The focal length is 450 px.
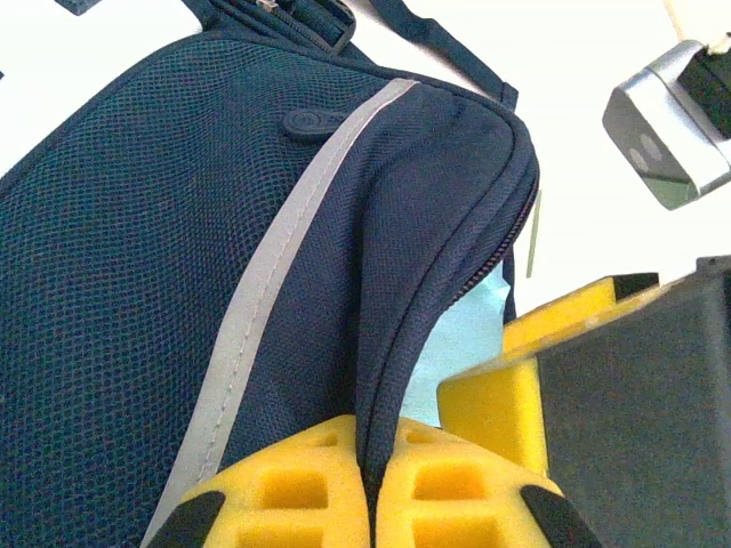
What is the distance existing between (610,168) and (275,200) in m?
0.38

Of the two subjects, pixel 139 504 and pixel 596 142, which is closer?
pixel 139 504

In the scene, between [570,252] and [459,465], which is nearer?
[459,465]

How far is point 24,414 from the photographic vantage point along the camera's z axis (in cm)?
10.4

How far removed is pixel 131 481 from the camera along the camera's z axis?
0.10 meters

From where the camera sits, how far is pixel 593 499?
87 mm

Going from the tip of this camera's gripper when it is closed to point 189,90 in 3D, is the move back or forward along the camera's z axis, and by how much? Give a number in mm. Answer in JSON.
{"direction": "forward", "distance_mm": 56}

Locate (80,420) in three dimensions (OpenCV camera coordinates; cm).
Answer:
(-6.7, 3.5, 10.5)

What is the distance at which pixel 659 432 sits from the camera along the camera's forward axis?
0.266 ft

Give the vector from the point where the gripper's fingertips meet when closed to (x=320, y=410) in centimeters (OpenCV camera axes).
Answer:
(-1.2, -0.4, 0.6)

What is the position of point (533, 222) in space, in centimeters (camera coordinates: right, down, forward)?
(12.8, -3.9, 34.2)

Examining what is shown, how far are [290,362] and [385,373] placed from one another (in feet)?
0.10

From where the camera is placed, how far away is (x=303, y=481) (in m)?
0.07

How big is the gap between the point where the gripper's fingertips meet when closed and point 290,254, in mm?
44

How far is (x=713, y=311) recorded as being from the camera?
0.08 meters

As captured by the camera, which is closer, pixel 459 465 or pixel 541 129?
pixel 459 465

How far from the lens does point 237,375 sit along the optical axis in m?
0.10

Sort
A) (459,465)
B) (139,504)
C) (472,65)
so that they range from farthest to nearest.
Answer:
(472,65) → (139,504) → (459,465)

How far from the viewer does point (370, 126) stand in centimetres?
11.3

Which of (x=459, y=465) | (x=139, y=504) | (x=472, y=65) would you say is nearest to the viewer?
(x=459, y=465)

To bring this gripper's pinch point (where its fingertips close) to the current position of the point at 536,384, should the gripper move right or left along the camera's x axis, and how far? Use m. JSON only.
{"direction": "right", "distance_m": 0.033}

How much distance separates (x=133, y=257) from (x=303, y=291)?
57 mm

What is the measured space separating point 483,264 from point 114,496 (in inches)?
3.78

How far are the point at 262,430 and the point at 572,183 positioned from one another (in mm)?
355

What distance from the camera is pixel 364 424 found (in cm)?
7.3

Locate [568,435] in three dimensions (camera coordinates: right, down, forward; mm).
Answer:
(40, 32, 89)

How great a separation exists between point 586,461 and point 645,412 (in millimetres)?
15
